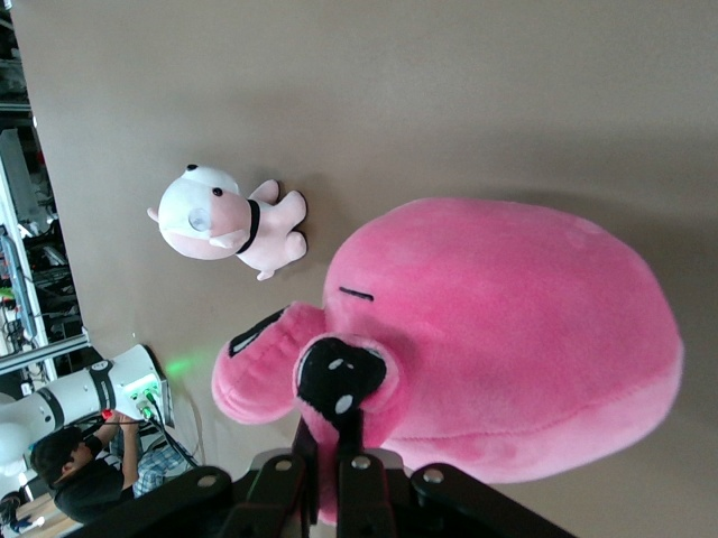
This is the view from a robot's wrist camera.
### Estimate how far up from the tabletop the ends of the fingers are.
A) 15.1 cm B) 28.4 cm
B) 28.4 cm

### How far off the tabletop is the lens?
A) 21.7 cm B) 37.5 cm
B) 37.5 cm

